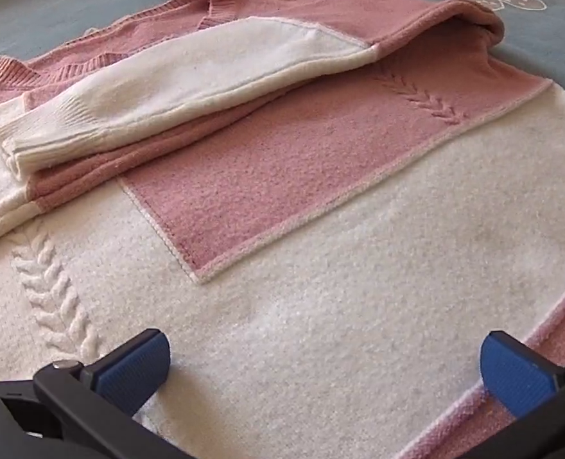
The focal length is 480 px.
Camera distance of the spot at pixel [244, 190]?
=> 8.6 inches
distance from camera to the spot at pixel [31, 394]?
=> 3.6 inches
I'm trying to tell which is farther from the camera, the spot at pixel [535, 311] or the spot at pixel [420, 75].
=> the spot at pixel [420, 75]
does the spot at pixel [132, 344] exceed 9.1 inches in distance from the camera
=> no
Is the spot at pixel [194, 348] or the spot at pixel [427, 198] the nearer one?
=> the spot at pixel [194, 348]
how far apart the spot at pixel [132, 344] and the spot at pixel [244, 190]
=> 4.0 inches
